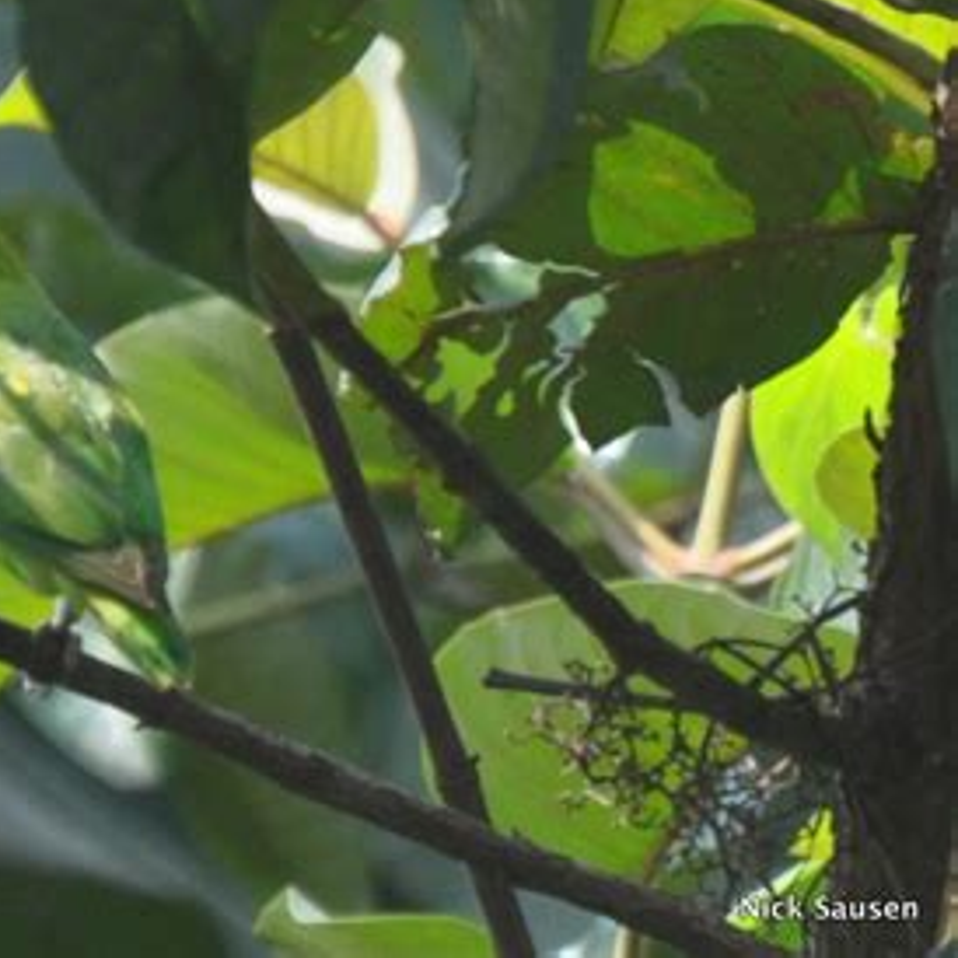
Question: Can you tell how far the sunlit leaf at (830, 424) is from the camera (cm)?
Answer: Maybe 135cm.

